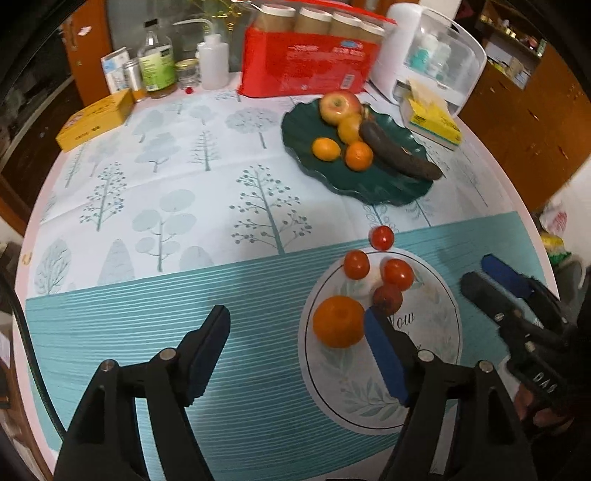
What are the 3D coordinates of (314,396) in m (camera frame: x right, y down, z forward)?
(0.018, 0.130, 0.172)

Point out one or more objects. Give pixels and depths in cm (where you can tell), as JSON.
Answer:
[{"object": "dark reddish fruit", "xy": [387, 299], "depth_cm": 19.5}, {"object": "yellow box", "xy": [98, 118]}, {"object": "dark green plate", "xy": [369, 188], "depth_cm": 27.3}, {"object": "apple", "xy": [339, 106], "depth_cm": 29.2}, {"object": "yellow tissue pack", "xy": [430, 118], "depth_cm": 34.3}, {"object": "orange", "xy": [338, 320], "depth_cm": 17.1}]

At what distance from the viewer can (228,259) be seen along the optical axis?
0.219m

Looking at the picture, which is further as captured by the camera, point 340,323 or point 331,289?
point 331,289

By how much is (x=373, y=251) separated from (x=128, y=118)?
0.514 metres

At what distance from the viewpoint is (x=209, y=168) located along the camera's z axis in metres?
0.268

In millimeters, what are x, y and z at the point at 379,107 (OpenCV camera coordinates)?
(191, -322, 410)

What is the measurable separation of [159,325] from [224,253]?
0.320ft

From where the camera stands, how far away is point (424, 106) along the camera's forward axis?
1.119 ft

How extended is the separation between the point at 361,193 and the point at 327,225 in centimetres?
5.7

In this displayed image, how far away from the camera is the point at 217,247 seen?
222 mm

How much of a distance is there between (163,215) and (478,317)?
42.1 cm

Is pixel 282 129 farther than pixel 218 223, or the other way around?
pixel 282 129

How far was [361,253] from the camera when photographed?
21.4 cm

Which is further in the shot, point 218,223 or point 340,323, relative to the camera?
point 218,223

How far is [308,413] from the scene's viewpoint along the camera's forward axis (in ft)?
0.540

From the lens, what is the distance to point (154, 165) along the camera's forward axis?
26.2 cm

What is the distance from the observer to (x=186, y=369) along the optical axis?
0.220 ft
